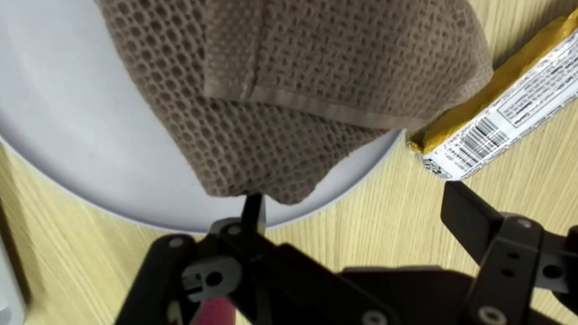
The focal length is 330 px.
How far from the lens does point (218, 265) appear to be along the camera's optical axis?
0.101m

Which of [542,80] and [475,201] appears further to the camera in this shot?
[542,80]

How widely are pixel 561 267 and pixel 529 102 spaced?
0.114 meters

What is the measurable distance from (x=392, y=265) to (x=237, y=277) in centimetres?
23.3

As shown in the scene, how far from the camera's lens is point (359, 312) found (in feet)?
0.233

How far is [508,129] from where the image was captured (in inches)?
7.64

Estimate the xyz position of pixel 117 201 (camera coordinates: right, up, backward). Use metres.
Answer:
(-0.125, -0.031, -0.236)

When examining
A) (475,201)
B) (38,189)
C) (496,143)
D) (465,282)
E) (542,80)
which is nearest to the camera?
(465,282)

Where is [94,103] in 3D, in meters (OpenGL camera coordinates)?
(-0.123, 0.034, -0.204)

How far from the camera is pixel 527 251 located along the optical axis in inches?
3.61

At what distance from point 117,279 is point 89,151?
0.143 m

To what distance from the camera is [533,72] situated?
176 millimetres

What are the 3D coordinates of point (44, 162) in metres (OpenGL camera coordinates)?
(-0.161, -0.003, -0.215)

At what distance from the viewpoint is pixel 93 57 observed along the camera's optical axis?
18.9cm

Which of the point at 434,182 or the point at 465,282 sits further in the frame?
the point at 434,182

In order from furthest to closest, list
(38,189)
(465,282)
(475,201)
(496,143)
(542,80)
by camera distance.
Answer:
(38,189)
(496,143)
(542,80)
(475,201)
(465,282)

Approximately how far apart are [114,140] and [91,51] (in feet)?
0.191

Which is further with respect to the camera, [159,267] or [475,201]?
[475,201]

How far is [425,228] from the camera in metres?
0.276

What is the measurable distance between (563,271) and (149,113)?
215 millimetres

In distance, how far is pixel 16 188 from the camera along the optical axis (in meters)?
0.243

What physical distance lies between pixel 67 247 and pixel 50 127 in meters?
0.121

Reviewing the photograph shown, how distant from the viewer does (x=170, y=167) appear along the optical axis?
9.12 inches
